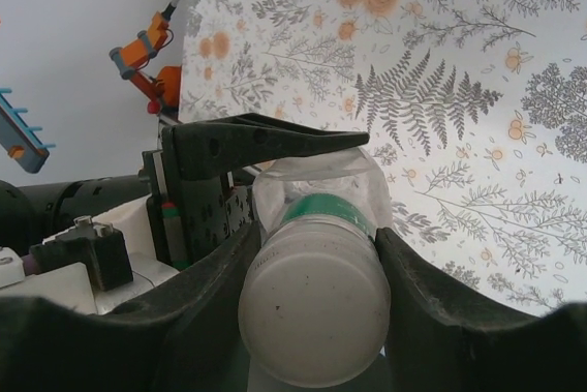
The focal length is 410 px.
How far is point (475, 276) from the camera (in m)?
0.39
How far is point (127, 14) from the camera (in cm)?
64.9
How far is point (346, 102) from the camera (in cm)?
46.4
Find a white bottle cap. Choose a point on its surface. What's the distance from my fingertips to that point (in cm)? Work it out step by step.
Where the fingertips would meet: pixel (318, 232), depth ≈ 14.9 cm
White bottle cap: pixel (315, 296), depth ≈ 10.3 cm
Ahead = object depth - fingertip depth = 10.3 - 14.9 = -4.6 cm
Right of the fingertips ≈ 0.0 cm
Down from the fingertips ≈ 1.0 cm
Total distance = sqrt(ahead^2 + right^2 + down^2) = sqrt((-4.6)^2 + 0.0^2 + 1.0^2) = 4.7 cm
